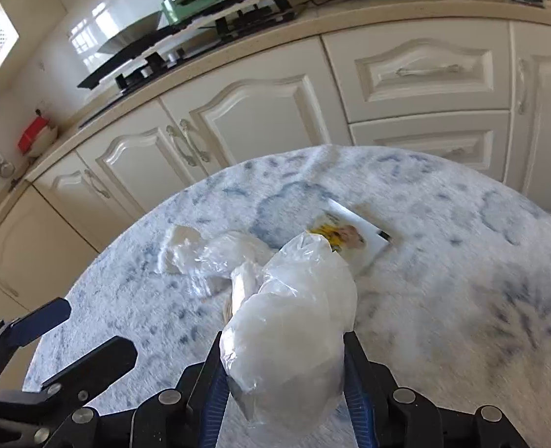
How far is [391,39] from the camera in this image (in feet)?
1.567

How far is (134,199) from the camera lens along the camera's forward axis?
948 millimetres

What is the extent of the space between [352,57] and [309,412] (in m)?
0.609

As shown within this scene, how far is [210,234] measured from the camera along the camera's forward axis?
0.868 ft

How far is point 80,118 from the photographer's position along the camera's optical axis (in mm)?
1232

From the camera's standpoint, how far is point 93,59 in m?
1.103

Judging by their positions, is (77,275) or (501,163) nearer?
(501,163)

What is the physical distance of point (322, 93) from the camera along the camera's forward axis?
600 mm

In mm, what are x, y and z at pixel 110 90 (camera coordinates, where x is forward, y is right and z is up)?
(1221, -801, 675)

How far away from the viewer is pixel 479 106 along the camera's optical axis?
1.719 feet

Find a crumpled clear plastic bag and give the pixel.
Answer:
[291,326]

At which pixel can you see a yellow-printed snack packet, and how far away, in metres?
[347,234], 0.200 metres

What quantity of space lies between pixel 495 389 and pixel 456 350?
0.031m

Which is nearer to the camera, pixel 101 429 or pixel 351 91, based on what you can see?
pixel 101 429

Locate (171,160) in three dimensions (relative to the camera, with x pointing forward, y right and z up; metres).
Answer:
(0.800, -0.289, 0.182)

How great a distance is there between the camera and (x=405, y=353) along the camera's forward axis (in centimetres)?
13.6

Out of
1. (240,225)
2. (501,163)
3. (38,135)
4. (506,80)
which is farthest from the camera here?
(38,135)

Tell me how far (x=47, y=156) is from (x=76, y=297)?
913mm

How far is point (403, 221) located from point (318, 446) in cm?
15.0
